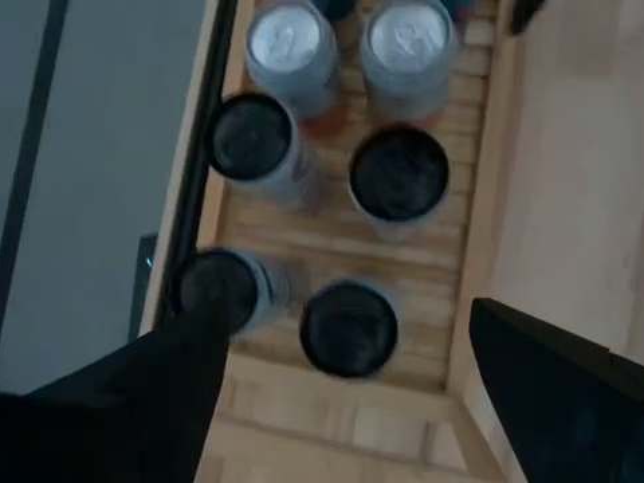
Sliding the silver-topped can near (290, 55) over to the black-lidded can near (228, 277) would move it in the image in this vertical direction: down.
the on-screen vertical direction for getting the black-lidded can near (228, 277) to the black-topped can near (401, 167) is up
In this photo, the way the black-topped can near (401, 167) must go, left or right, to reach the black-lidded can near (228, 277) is left.
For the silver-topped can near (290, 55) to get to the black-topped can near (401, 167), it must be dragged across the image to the right.
